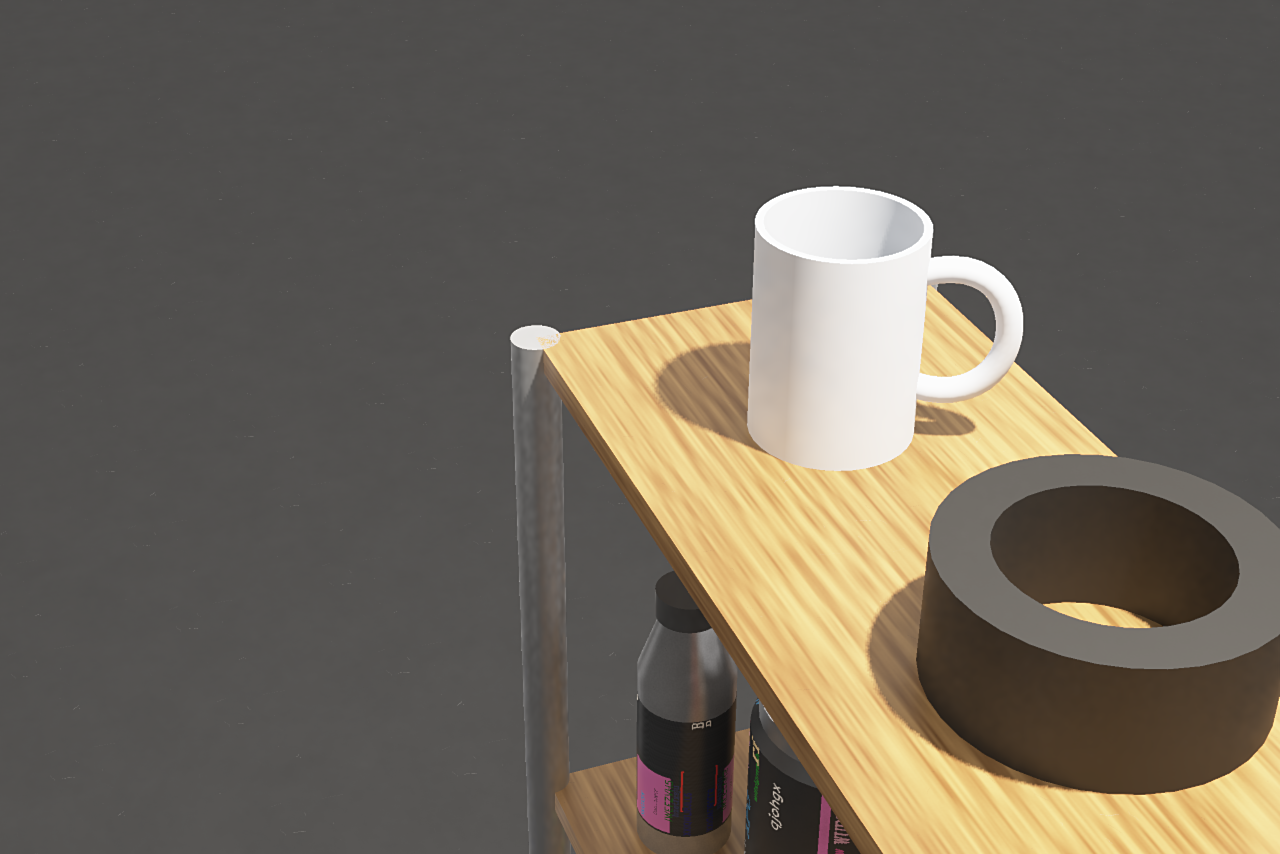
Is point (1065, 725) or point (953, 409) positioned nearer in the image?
point (1065, 725)

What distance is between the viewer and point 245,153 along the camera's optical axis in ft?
9.315

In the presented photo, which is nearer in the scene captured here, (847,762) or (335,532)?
(847,762)

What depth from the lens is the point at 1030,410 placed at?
0.753 meters

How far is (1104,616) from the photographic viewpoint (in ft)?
2.096

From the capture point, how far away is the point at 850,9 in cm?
339.5

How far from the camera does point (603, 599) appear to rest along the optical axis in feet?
6.236

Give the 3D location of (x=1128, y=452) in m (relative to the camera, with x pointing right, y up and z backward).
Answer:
(0.553, -0.029, -2.139)

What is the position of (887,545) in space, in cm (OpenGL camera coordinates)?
(8.8, -4.2, -67.3)

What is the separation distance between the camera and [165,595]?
190.3 centimetres

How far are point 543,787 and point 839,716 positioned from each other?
35.6 centimetres

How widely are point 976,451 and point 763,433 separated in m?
0.082

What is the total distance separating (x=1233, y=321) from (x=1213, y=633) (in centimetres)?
195.1

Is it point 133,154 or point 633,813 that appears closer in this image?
point 633,813

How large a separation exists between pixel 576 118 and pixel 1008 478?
2400 millimetres

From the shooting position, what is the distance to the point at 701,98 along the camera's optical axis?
3.033 m

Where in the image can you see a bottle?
[684, 729]

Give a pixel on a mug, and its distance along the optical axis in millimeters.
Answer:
(854, 327), 682 millimeters

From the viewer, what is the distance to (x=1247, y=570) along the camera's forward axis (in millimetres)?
580
